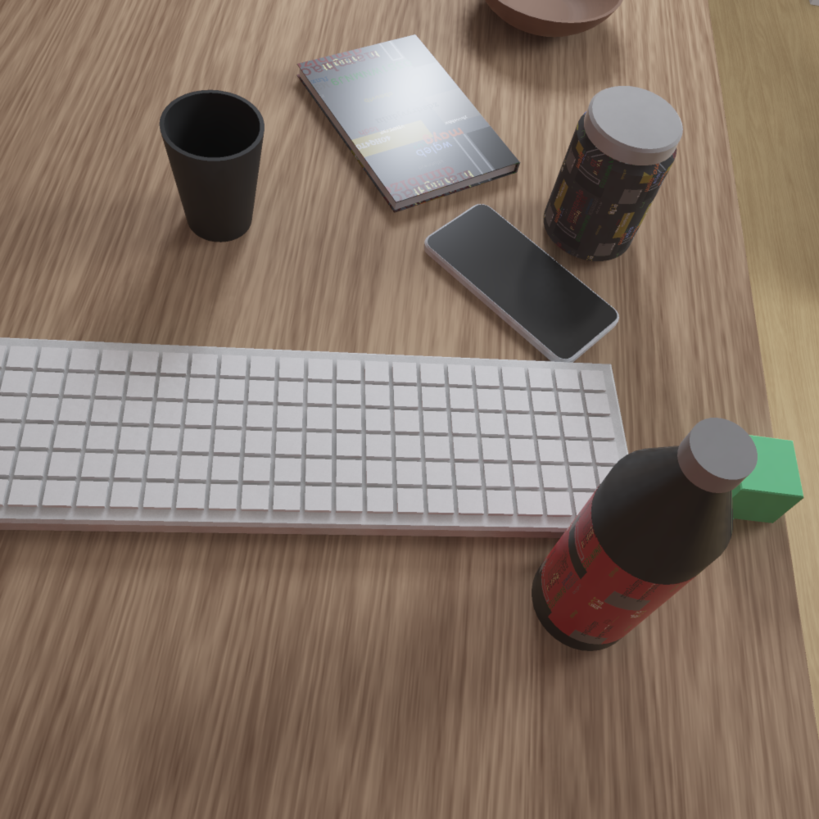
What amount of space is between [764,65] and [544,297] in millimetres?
1842

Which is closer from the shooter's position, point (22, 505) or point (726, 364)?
point (22, 505)

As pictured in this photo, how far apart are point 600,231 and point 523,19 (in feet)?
0.848

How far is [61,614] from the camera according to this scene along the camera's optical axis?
19.13 inches

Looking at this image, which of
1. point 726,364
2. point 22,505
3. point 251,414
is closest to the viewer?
point 22,505

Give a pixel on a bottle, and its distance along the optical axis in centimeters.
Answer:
[643,536], 39.6 centimeters

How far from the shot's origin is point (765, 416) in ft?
2.051

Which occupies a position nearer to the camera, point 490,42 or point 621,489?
point 621,489

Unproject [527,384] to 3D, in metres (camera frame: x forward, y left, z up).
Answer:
(0.594, -0.082, 0.017)

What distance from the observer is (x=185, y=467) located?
0.524m

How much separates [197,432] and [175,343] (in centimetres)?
8.3

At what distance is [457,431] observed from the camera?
564 mm

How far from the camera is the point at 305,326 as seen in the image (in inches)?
24.07

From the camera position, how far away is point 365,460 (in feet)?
1.794

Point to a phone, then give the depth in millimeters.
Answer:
(522, 283), 648 millimeters

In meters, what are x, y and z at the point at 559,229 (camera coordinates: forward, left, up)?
(0.665, -0.116, 0.139)

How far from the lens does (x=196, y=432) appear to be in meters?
0.538

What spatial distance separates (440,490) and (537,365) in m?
0.126

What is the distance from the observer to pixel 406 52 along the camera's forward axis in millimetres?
765
